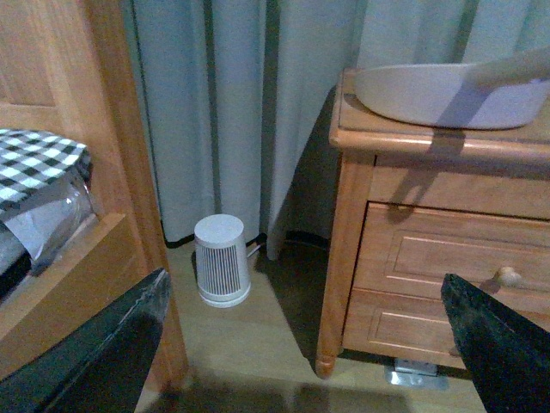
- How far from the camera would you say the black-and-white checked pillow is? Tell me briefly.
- Looks like 0.322 m.
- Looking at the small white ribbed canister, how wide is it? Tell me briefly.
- I'd put it at 0.119 m.
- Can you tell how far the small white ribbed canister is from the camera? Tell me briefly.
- About 0.774 m from the camera.
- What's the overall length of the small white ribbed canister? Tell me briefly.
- I'd say 0.225 m.
